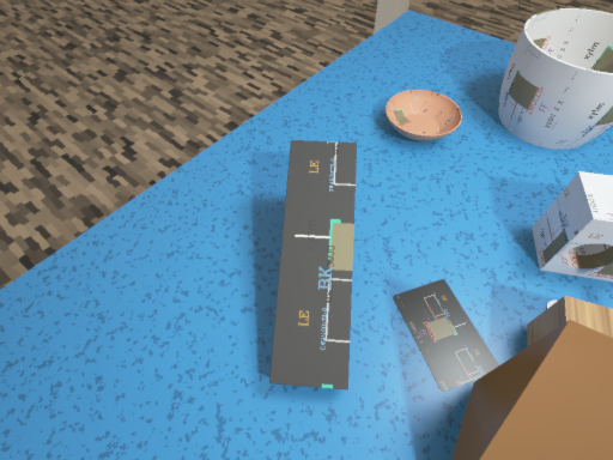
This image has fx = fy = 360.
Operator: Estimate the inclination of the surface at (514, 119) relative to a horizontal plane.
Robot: about 75 deg
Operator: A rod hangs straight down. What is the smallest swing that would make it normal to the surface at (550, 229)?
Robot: about 90 deg
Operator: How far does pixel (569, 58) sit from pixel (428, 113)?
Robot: about 191 mm
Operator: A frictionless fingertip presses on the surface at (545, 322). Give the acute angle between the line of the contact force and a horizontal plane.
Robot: about 0 deg
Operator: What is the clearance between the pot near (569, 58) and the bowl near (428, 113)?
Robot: about 55 mm
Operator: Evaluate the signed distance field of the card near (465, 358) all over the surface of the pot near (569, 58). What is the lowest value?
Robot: about 231 mm
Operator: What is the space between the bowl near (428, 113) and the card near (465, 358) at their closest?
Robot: about 174 mm
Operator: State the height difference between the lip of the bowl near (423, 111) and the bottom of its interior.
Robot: about 23 mm
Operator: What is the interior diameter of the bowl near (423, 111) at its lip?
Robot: about 89 mm
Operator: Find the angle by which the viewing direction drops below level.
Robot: about 54 deg
